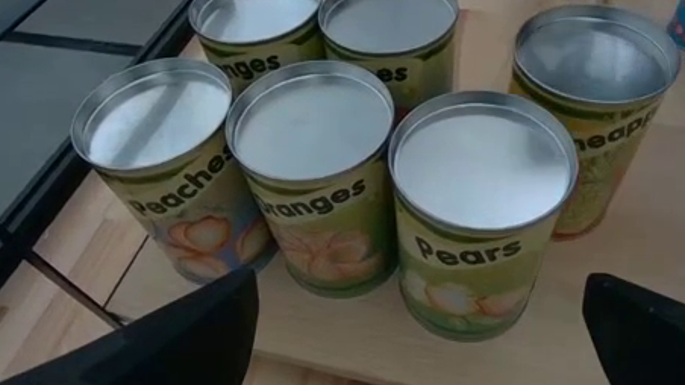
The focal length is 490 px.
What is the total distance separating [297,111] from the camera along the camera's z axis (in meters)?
0.211

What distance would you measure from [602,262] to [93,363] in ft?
0.828

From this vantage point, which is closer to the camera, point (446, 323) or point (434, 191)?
point (434, 191)

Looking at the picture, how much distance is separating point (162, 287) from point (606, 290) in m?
0.247

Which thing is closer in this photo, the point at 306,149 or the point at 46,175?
the point at 306,149

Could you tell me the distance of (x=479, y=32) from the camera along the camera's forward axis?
0.461m

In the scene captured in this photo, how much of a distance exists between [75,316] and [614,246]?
330mm

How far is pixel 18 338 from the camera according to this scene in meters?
0.319

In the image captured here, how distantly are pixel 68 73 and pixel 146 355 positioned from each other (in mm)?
2285

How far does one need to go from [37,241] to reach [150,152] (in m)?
0.220

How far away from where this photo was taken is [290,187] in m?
0.189

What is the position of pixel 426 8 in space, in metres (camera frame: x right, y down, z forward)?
(0.043, -0.094, 0.250)

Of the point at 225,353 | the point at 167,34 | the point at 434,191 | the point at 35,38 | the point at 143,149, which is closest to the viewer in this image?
the point at 225,353

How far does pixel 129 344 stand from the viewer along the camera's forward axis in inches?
2.80

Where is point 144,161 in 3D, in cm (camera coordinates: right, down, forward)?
(-7.8, -1.2, 20.4)

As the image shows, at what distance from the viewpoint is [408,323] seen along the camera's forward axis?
24.5 cm

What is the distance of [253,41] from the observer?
0.797ft

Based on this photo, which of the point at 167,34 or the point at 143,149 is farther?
the point at 167,34

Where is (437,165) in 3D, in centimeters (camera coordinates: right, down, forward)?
(3.6, -1.0, 18.3)

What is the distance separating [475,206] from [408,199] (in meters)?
0.024

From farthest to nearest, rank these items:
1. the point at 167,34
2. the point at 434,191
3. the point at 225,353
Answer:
1. the point at 167,34
2. the point at 434,191
3. the point at 225,353

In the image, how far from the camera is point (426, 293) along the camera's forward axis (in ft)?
0.689

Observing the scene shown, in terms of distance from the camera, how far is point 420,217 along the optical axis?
0.171 m
